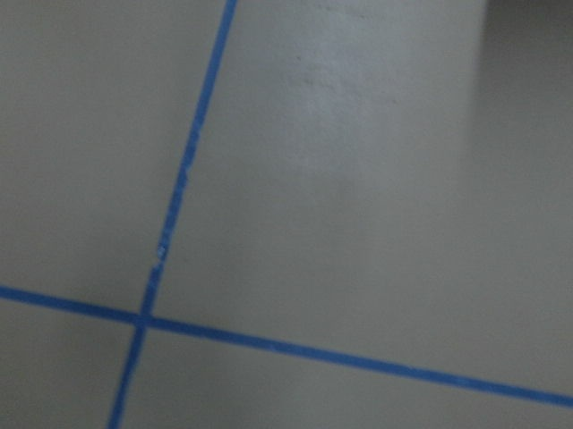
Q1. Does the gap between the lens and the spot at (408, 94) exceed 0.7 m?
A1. No

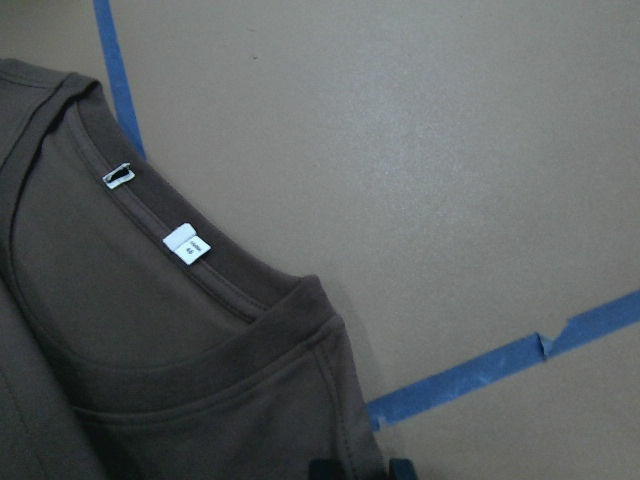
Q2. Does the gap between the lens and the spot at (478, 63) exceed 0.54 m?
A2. No

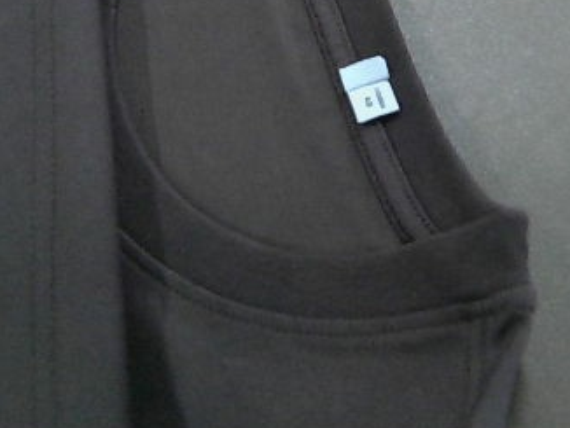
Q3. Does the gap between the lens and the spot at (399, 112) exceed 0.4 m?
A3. No

